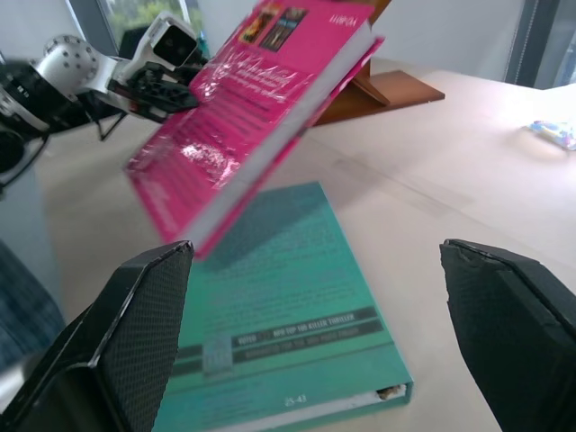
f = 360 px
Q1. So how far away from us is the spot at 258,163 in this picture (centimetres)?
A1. The depth is 30.2 cm.

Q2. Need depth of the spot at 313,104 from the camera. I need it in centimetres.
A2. I'd say 30.6 cm.

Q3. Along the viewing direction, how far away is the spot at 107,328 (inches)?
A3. Approximately 2.4 in.

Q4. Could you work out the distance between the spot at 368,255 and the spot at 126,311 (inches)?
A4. I'd say 11.2 in.

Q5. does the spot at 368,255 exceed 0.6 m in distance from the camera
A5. No

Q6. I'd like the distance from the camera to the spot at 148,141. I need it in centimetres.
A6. 40.3 cm.

